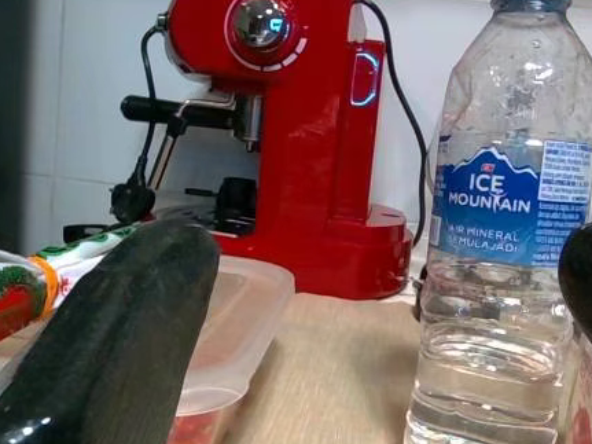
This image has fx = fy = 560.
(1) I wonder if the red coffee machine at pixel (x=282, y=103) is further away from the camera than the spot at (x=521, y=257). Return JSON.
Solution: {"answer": true}
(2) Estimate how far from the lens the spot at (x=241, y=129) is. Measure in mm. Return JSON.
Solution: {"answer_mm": 588}
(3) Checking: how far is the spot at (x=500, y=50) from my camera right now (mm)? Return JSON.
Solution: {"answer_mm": 203}
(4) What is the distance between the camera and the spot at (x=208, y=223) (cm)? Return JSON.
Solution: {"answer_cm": 59.0}
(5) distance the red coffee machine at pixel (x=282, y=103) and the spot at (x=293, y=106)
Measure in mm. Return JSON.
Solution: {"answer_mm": 10}
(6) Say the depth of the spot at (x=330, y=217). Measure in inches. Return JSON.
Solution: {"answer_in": 19.6}
